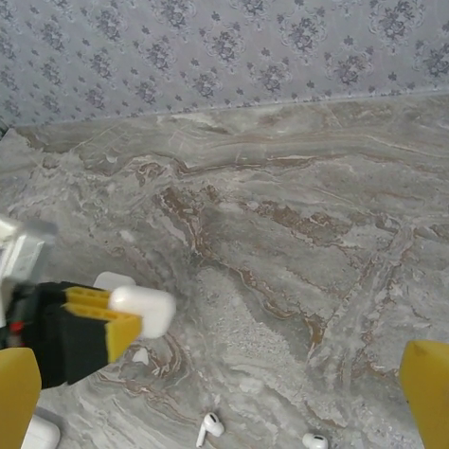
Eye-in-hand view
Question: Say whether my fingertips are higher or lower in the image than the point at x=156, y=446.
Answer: higher

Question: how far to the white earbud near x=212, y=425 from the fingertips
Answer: 31 centimetres

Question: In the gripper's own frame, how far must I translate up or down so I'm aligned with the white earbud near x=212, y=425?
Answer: down 26 centimetres

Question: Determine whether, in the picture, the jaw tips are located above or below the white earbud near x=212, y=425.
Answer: above

